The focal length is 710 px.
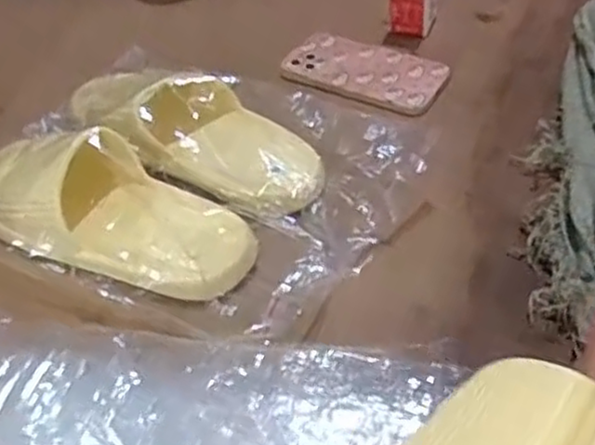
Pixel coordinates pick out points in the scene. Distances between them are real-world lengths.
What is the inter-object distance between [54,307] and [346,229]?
0.227m

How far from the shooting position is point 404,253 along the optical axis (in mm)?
544

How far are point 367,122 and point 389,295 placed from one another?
0.163 metres

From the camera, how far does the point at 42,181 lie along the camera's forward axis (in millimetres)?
562

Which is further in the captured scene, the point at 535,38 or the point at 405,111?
the point at 535,38

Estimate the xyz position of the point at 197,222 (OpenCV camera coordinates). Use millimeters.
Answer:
(-72, 0, 528)

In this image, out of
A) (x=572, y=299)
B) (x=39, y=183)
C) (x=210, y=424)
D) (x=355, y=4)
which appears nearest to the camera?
(x=210, y=424)

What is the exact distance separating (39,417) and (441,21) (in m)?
0.563

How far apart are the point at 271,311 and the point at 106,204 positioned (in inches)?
6.92

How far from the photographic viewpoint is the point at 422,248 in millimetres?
550

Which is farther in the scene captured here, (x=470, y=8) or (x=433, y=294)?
(x=470, y=8)

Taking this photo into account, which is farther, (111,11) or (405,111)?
(111,11)

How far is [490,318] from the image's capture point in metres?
0.505

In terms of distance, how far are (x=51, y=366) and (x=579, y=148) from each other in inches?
16.89

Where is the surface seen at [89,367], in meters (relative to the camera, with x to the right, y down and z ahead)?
(-0.133, 0.093, 0.465)

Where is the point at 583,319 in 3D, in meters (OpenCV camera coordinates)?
(0.201, 0.068, 0.485)

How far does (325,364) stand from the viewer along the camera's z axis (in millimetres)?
453

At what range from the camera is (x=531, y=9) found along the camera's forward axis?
75.2cm

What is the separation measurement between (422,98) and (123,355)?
1.218 ft

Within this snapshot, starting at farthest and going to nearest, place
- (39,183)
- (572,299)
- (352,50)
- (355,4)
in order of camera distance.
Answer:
1. (355,4)
2. (352,50)
3. (39,183)
4. (572,299)

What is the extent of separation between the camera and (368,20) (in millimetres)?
813

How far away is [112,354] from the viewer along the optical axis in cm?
47.1

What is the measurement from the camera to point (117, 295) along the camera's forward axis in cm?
51.5
